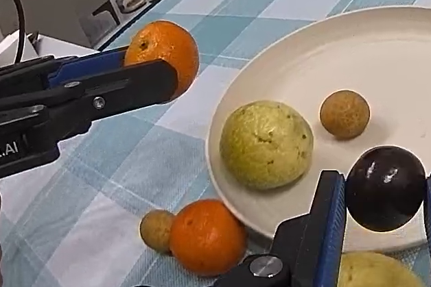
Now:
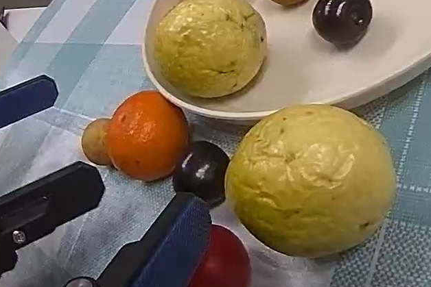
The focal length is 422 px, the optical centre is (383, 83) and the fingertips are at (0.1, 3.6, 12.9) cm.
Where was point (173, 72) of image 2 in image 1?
[235, 168]
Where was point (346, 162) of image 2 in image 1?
out of view
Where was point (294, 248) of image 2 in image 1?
out of view
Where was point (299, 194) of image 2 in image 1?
out of view
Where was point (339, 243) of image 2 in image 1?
out of view
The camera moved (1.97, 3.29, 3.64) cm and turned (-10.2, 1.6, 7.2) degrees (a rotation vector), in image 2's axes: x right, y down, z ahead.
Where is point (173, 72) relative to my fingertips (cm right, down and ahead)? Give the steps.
Same point in image 1: (235, 168)
Lens distortion: too large to triangulate
Depth by eye ~ 16.4 cm
Right of the camera ~ -9.0 cm
Down from the camera ~ -0.5 cm
From the fingertips = (right, down, depth) - fingertips = (-9.0, -0.5, 16.4) - (0.1, 3.6, 12.9) = (-9.1, -4.1, 3.5) cm
Is that point where the fingertips would close? no
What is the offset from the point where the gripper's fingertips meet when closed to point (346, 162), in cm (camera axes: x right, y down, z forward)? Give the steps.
Same point in image 1: out of view, so can't triangulate
Depth by eye ~ 11.4 cm
Right of the camera = (x - centre x) * depth / focal length = (346 - 383) * 11.4 / 422 = -1.0 cm
Down from the camera = (y - centre y) * depth / focal length = (162 - 83) * 11.4 / 422 = 2.1 cm
From the fingertips = (right, down, depth) - fingertips = (-1.0, 2.1, 11.4) - (0.1, 3.6, 12.9) = (-1.1, -1.5, -1.5) cm
Is that point where the fingertips would close? no
